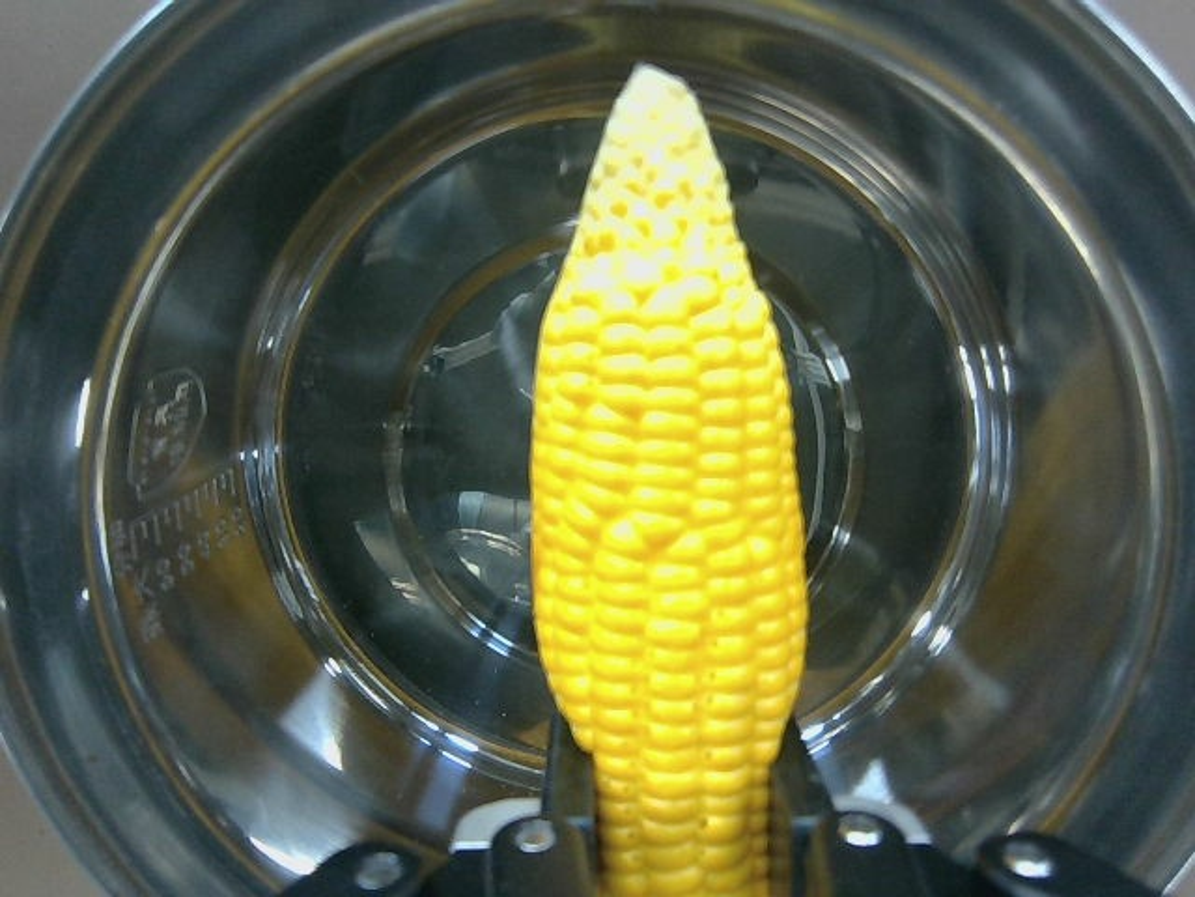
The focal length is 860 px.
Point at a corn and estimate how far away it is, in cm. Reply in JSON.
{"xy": [665, 499], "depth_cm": 12.5}
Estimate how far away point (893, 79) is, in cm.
15.7
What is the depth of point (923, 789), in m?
0.209
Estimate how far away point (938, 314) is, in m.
0.208
